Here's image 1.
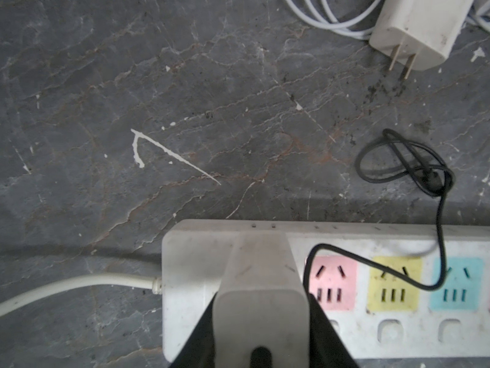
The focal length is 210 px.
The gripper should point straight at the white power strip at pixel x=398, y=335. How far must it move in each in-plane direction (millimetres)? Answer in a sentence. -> Shift 87 mm right and 54 mm down.
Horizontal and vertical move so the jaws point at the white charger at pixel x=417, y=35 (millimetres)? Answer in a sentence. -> Move the gripper 93 mm right and 107 mm up.
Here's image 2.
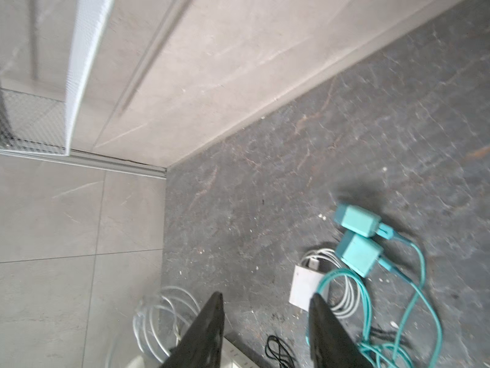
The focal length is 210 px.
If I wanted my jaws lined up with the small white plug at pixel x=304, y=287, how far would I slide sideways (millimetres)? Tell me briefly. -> Roughly 57 mm right.
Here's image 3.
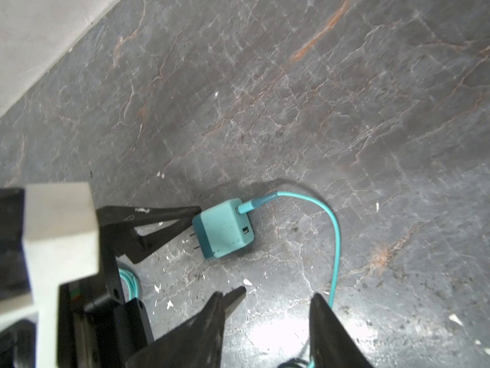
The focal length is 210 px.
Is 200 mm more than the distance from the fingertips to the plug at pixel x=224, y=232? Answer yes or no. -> yes
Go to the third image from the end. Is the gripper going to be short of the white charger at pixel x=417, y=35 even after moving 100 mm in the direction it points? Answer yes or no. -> no
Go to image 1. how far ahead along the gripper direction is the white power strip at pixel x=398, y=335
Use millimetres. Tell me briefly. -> About 15 mm.
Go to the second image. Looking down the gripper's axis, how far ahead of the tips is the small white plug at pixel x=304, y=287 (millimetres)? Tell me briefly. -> 139 mm ahead.
